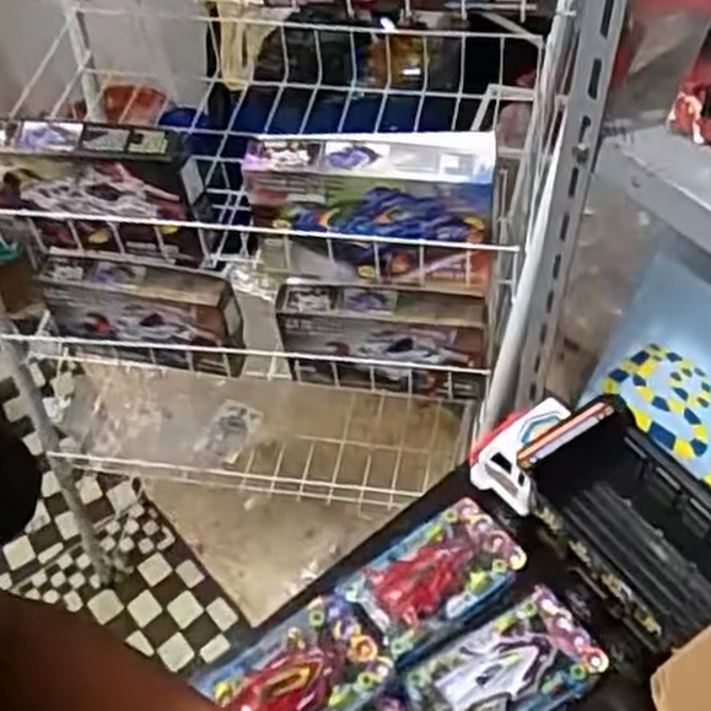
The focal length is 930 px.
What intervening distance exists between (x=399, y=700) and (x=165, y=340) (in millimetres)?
513

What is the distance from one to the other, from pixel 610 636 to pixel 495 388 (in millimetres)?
307

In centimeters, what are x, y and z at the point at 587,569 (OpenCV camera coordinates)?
(21.1, 19.4, 83.8)

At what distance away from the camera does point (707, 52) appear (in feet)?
2.176

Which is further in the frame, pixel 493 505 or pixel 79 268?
pixel 79 268

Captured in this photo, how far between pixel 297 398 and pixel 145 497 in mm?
377

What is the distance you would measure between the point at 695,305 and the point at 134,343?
2.134 ft

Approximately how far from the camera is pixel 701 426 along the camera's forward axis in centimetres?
94.5

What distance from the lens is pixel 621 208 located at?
1.423 meters

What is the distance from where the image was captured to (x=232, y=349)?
110.8 cm

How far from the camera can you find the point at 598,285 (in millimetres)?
1465

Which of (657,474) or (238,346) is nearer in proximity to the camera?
(657,474)

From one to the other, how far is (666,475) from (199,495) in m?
1.181

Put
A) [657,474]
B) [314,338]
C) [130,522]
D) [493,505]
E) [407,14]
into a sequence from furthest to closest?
[130,522], [314,338], [493,505], [657,474], [407,14]

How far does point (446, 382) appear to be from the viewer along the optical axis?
1.086 m

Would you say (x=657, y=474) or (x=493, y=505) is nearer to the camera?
(x=657, y=474)

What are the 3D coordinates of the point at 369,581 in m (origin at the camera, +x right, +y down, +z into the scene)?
(0.013, 0.221, 0.908)

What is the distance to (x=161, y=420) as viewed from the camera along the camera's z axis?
151.8 centimetres

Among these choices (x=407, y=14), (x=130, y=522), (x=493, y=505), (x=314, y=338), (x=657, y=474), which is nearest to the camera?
(x=407, y=14)

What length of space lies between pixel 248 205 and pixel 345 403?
1.149 m

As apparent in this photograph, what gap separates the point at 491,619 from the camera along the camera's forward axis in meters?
0.887

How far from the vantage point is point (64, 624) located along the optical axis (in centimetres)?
46.7

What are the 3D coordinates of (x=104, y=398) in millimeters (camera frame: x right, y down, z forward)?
(-403, 69, 1503)
